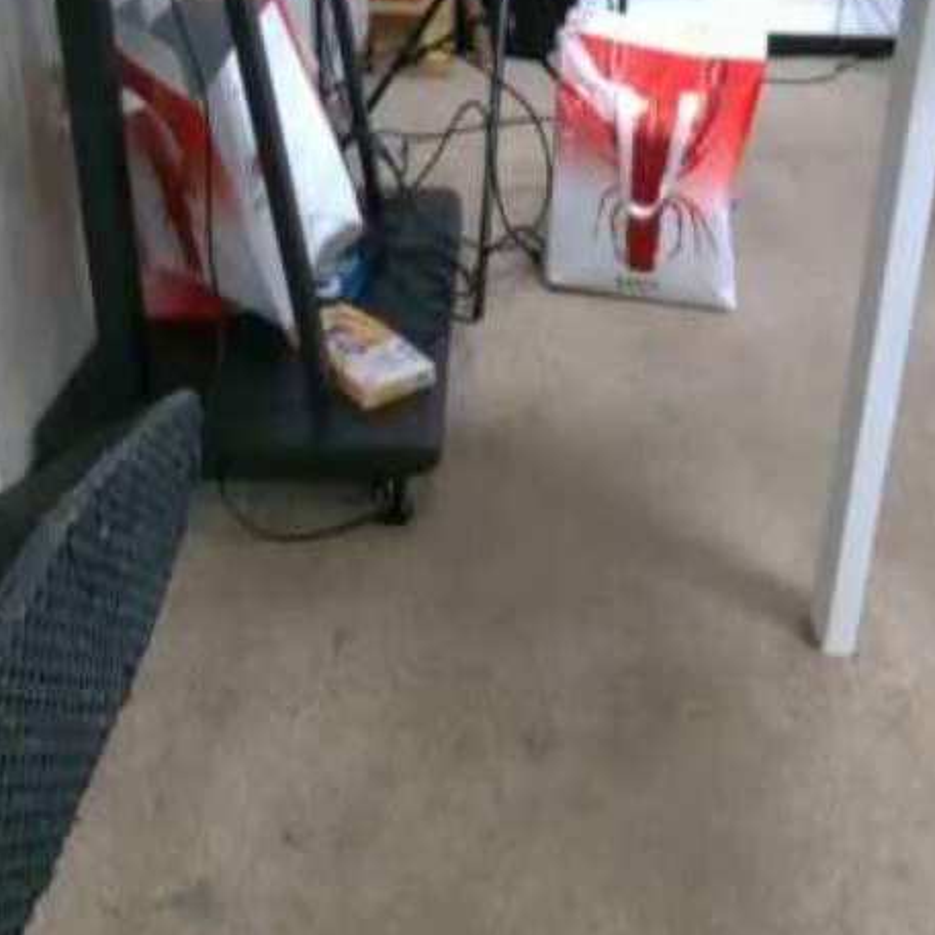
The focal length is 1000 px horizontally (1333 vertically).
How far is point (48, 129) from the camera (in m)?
1.041
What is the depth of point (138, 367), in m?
1.049
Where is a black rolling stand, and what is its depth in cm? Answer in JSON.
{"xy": [281, 422], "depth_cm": 104.2}
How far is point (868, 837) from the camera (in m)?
0.735
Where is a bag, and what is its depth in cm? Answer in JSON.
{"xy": [655, 99], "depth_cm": 140.7}
